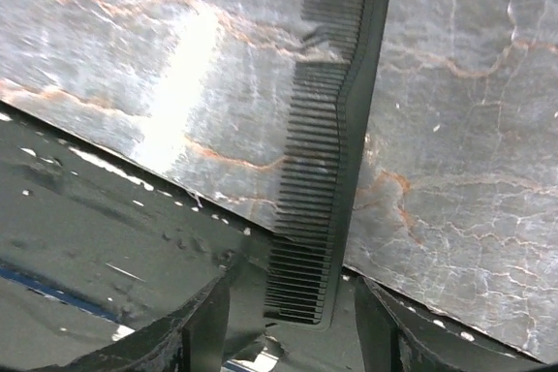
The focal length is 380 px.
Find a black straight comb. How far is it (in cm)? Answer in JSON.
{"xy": [332, 92], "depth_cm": 13.3}
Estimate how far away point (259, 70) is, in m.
0.13
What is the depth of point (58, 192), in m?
0.14
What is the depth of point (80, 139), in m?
0.14
